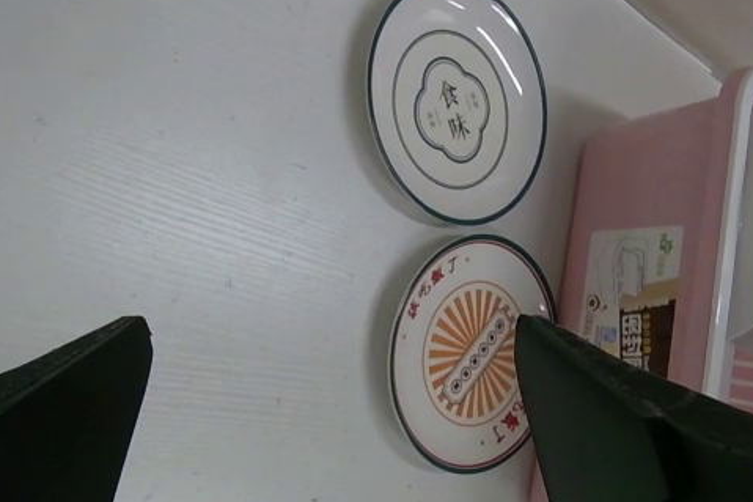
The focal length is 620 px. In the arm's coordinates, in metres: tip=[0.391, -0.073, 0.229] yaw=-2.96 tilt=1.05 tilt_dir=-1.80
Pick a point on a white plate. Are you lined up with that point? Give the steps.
White plate: at (458, 96)
Going straight down, the gripper lands at: (112, 306)
Gap right in the picture ≈ 0.247 m
Gap up in the picture ≈ 0.150 m
Picture right, in the arm's axes = (cos(yaw), sin(yaw)) = (cos(-2.96), sin(-2.96)) = (-0.984, -0.181)
Picture up, in the arm's axes = (-sin(yaw), cos(yaw)) = (0.181, -0.984)
Move = gap right · picture right + gap up · picture up = 0.247 · (-0.984, -0.181) + 0.150 · (0.181, -0.984) = (-0.216, -0.192) m
New position = tip + move = (0.391, -0.073) + (-0.216, -0.192) = (0.175, -0.265) m
Length of the move = √((-0.216)² + (-0.192)²) = 0.289 m
Lined up (within 0.02 m)? 0.289 ≥ 0.02, so no
